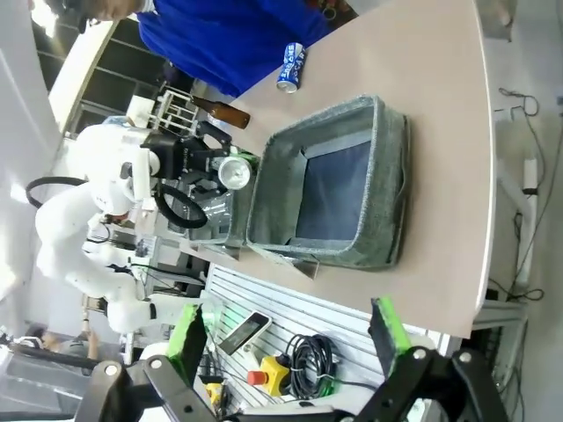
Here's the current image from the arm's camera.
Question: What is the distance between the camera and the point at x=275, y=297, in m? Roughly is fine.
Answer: It's about 0.85 meters away.

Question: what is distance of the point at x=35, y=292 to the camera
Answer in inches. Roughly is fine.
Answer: Roughly 190 inches from the viewpoint.

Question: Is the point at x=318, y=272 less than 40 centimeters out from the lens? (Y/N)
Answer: N

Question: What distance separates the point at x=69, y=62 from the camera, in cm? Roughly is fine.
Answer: Estimated at 418 centimeters.

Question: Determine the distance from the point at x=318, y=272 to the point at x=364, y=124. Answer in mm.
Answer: Approximately 256 millimeters.

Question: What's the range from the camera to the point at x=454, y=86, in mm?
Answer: 371 millimeters.

